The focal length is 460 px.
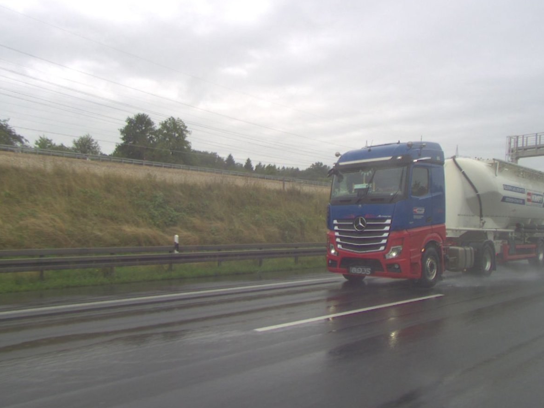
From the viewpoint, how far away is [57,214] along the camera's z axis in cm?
1581

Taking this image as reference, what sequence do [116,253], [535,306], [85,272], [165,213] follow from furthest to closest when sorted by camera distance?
[165,213] > [116,253] > [85,272] > [535,306]

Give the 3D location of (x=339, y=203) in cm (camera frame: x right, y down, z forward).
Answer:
(186, 0, 1312)

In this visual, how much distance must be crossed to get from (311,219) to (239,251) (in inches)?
418

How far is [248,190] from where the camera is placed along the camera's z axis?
87.9 feet

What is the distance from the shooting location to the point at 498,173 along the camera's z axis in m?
15.9

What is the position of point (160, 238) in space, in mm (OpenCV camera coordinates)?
(-4247, 1242, 17193)

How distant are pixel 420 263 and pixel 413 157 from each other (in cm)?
256

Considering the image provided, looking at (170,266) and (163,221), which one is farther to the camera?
(163,221)

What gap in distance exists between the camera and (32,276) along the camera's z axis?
11281 millimetres

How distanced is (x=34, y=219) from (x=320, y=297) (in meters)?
10.4

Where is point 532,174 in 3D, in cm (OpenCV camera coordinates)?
(960, -103, 1809)

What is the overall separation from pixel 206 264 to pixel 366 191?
5.76 metres

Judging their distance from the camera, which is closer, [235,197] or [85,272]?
[85,272]

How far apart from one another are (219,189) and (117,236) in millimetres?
9927

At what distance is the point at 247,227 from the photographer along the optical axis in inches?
848

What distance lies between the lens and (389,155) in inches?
482

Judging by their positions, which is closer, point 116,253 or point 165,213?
point 116,253

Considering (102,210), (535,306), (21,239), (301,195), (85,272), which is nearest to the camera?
(535,306)

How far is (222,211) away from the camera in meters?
22.1

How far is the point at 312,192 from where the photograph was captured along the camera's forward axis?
1236 inches

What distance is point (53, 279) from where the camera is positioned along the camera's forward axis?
11644 mm

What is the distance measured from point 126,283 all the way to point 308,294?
5337 mm
